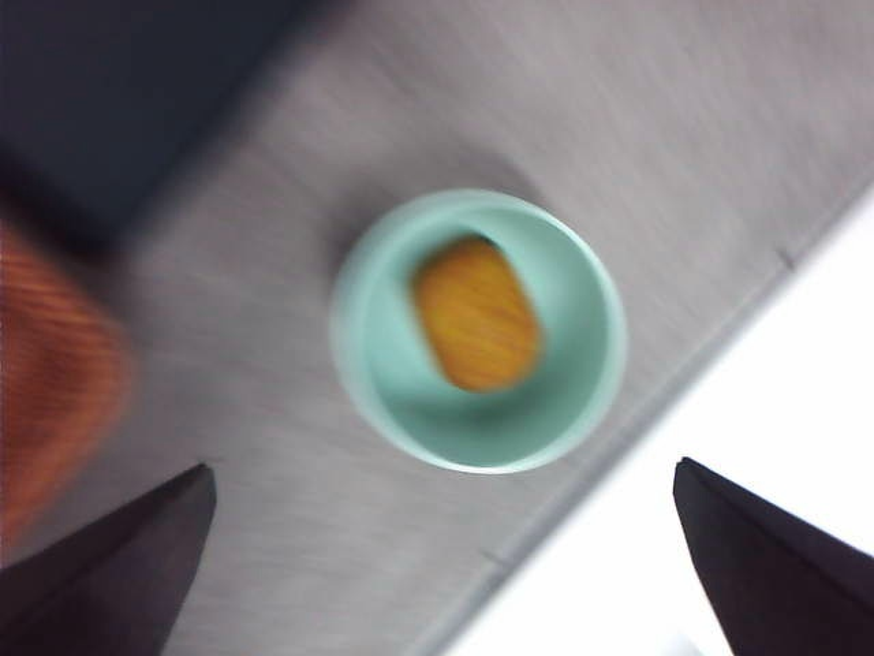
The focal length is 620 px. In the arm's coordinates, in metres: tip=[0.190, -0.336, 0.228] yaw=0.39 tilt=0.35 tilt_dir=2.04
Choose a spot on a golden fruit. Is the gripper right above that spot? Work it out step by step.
Golden fruit: at (477, 315)
Where the gripper would land: (460, 386)
Error right in the picture ≈ 0.007 m
Error up in the picture ≈ 0.034 m
Picture right, in the arm's axes = (cos(yaw), sin(yaw)) = (cos(0.39), sin(0.39)) = (0.925, 0.380)
Picture up, in the arm's axes = (-sin(yaw), cos(yaw)) = (-0.380, 0.925)
Move = error right · picture right + error up · picture up = 0.007 · (0.925, 0.380) + 0.034 · (-0.380, 0.925) = (-0.006, 0.034) m
New position = tip + move = (0.190, -0.336) + (-0.006, 0.034) = (0.184, -0.302) m
Length of the move = √((-0.006)² + 0.034²) = 0.035 m
Lined up (within 0.02 m)? 0.035 ≥ 0.02, so no
